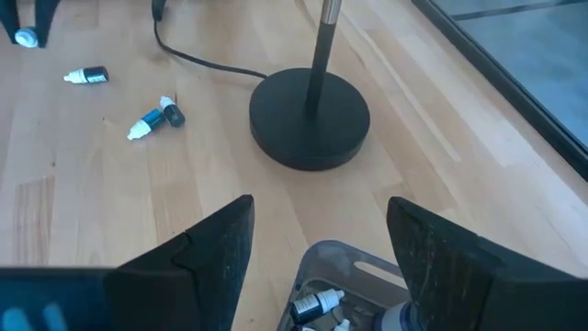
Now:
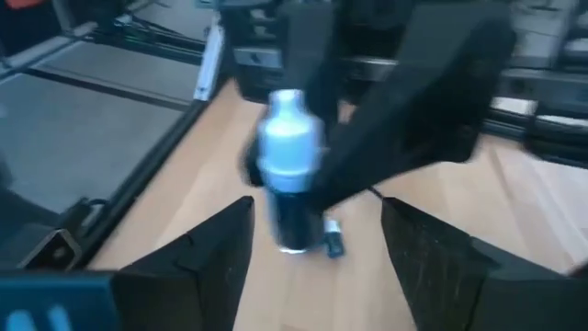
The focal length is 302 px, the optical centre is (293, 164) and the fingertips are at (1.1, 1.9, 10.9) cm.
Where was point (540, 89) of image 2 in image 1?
out of view
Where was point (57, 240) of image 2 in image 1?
out of view
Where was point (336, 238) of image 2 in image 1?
[172, 109]
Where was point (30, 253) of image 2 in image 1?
out of view
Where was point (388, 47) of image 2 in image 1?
out of view
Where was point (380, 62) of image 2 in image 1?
out of view
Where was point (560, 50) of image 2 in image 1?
out of view
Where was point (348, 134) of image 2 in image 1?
out of view
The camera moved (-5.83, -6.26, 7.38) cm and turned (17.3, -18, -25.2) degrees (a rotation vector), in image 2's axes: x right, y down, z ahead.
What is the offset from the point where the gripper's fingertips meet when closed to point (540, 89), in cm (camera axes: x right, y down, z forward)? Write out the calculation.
Same point in image 1: out of view, so can't triangulate
Depth by eye: about 10.3 cm
Right of the camera: about 8.6 cm
Down from the camera: about -2.6 cm
Offset = (right, down, depth) - fingertips = (8.6, -2.6, 10.3) - (1.1, 1.9, 10.9) = (7.5, -4.5, -0.6) cm
Between the fingers? no
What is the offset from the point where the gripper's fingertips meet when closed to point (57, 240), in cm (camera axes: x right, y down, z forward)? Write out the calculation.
Same point in image 1: out of view, so can't triangulate
Depth by eye: about 24.3 cm
Right of the camera: about -19.3 cm
Down from the camera: about 6.2 cm
Offset = (right, down, depth) - fingertips = (-19.3, 6.2, 24.3) - (1.1, 1.9, 10.9) = (-20.4, 4.3, 13.4) cm
Between the fingers? no
